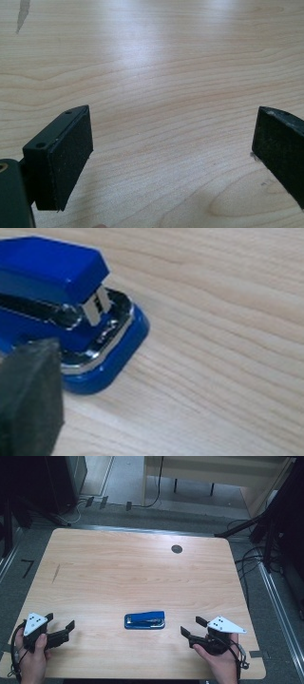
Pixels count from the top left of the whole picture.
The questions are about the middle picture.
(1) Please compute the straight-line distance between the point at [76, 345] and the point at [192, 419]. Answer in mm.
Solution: 64 mm.
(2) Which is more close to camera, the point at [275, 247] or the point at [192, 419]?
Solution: The point at [192, 419].
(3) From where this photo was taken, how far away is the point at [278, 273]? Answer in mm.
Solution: 226 mm.
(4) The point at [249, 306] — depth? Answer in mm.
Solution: 212 mm.
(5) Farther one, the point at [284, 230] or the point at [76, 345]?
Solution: The point at [284, 230].
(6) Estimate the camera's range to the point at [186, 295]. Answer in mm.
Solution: 226 mm.
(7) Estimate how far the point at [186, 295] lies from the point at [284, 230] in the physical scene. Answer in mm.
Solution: 81 mm.
